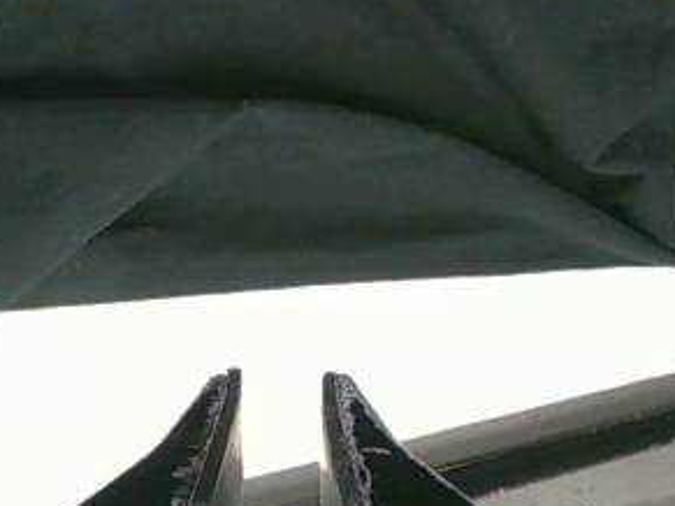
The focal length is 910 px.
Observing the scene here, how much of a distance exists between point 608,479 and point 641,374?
5.9 centimetres

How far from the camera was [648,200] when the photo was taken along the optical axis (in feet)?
1.16

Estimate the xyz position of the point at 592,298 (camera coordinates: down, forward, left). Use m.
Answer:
(0.020, 0.398, -0.110)

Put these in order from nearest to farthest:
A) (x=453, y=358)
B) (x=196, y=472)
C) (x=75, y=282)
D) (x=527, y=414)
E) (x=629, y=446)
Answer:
1. (x=196, y=472)
2. (x=75, y=282)
3. (x=453, y=358)
4. (x=527, y=414)
5. (x=629, y=446)

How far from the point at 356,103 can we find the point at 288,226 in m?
0.05

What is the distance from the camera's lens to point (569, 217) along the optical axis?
1.112 feet

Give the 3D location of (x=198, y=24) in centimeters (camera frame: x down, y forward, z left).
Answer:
(-6.8, 27.0, 4.2)

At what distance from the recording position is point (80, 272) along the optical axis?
0.28 m

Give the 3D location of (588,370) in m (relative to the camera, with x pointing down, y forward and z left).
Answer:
(0.053, 0.417, -0.113)

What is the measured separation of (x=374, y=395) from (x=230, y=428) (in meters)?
0.26

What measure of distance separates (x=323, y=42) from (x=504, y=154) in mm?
83

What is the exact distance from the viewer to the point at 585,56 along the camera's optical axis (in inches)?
12.72

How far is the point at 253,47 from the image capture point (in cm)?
28.0

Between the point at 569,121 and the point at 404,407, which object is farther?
the point at 404,407

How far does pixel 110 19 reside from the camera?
259mm

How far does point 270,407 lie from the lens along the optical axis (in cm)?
35.1

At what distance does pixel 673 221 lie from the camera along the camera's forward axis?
359 millimetres

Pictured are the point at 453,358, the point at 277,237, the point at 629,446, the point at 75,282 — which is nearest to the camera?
the point at 75,282

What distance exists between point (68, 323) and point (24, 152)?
0.239 feet

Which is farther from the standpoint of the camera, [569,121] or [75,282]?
[569,121]

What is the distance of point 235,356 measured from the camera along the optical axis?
0.33m

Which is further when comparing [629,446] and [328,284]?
[629,446]

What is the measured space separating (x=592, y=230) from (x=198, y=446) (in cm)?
26.5
